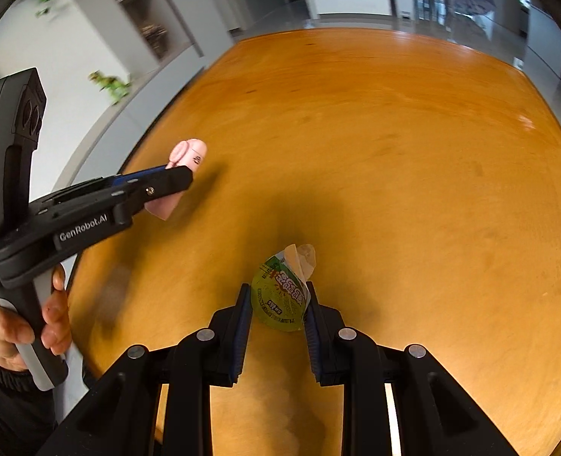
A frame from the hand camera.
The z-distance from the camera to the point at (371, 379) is 5.2 cm.
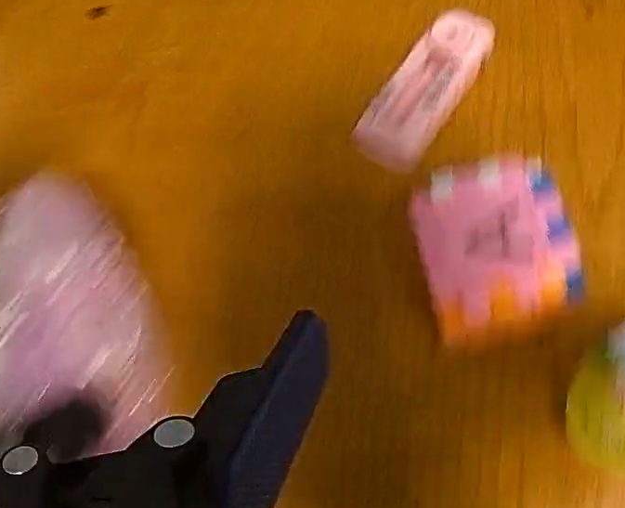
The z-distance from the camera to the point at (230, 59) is 23.2 cm.
